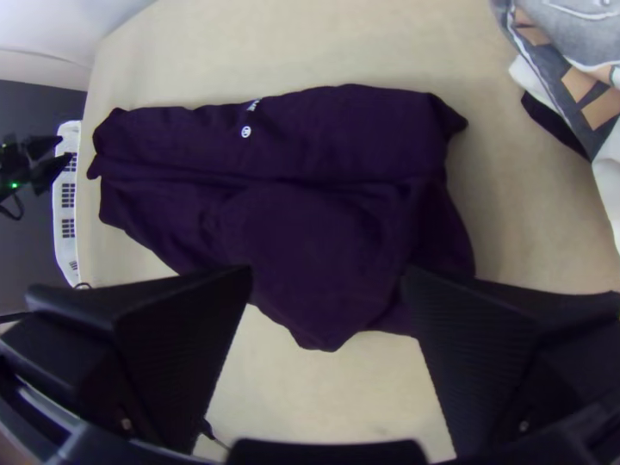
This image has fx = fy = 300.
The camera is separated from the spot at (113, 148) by 0.396 m.
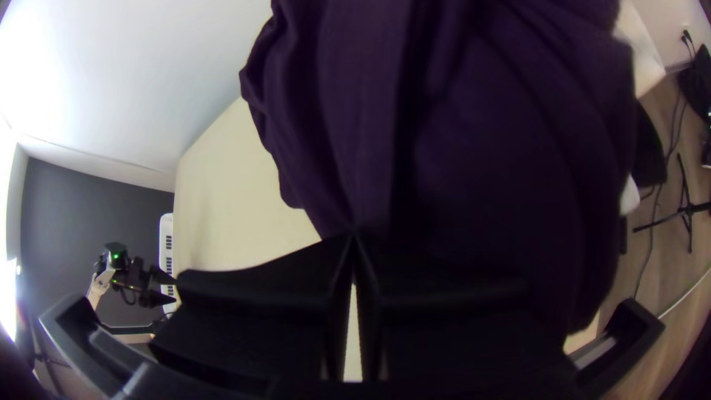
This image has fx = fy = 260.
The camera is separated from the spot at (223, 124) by 0.570 m.
